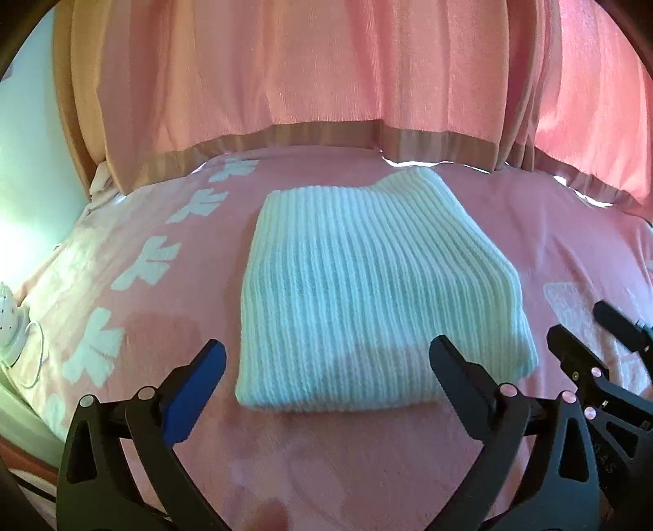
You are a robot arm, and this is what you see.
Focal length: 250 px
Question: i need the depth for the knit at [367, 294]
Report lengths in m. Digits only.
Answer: 0.157

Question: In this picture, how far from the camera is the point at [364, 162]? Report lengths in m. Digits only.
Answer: 0.463

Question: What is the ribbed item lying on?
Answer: a pink sheet with bow shapes

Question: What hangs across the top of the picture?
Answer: pink curtains

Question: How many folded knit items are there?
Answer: one

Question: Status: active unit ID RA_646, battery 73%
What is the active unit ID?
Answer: The active unit ID is RA_646.

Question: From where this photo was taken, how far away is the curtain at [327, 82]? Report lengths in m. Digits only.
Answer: 0.394

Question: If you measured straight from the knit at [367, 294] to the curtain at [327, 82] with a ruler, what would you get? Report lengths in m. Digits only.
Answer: 0.447

